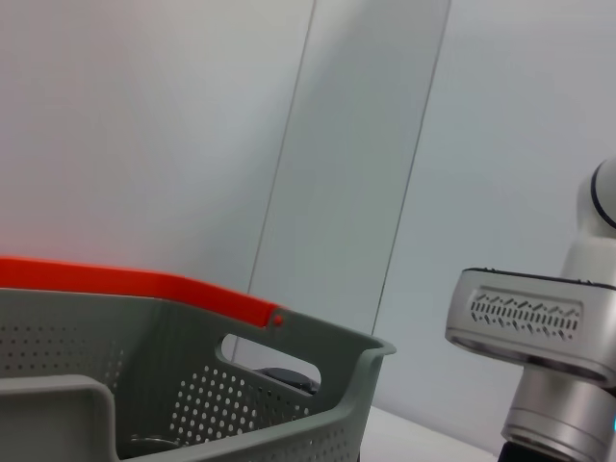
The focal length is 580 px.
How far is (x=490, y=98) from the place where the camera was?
931mm

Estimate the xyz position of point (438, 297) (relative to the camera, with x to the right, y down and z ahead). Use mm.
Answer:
(224, 103, 961)

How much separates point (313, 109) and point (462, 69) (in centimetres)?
35.4

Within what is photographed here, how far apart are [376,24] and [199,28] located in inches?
13.05

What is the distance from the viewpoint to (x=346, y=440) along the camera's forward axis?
1.272ft

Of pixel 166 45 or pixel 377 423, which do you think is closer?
pixel 166 45

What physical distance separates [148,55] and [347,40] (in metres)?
0.322

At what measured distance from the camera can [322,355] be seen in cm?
47.4

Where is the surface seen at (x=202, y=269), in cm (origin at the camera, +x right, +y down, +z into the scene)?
(-10.6, 3.6, 62.9)

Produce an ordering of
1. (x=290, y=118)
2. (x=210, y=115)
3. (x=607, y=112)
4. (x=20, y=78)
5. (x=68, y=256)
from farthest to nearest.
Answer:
(x=607, y=112) → (x=290, y=118) → (x=210, y=115) → (x=68, y=256) → (x=20, y=78)

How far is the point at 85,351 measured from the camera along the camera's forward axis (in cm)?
49.4

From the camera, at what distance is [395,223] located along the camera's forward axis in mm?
989

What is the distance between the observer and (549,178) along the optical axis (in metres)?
0.883

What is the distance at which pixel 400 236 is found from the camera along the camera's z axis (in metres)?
0.996

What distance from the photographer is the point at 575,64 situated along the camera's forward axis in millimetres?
876

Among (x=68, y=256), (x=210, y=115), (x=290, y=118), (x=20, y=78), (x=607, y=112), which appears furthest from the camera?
(x=607, y=112)

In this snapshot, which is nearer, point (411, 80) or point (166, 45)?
point (166, 45)

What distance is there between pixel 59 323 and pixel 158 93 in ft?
0.713

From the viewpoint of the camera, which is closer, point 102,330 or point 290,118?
point 102,330

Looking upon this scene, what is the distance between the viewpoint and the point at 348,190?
83.9cm

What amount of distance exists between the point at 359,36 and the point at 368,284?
0.388 meters

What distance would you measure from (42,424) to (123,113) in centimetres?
36.2

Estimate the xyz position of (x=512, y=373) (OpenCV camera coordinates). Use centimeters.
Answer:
(31.9, 21.1, 89.6)
